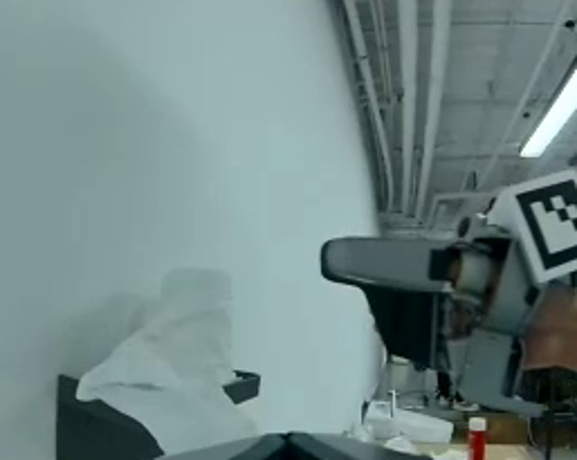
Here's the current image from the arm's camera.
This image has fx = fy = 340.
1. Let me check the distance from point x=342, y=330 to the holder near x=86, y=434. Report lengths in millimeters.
1448 mm
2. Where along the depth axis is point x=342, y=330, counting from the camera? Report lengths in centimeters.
156.4 cm
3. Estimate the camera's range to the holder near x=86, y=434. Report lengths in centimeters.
21.7 cm
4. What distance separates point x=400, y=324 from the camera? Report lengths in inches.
10.0 in
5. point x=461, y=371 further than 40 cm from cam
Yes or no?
no
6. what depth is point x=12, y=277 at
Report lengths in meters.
0.203 m
